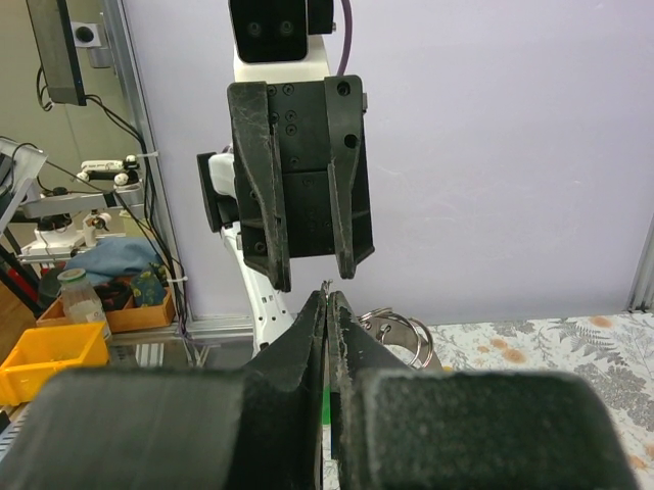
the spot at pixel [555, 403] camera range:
32 millimetres.
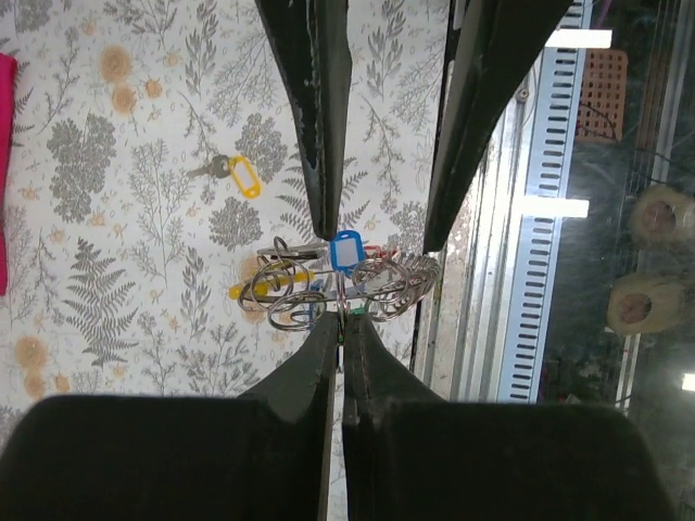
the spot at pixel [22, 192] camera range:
504 millimetres.
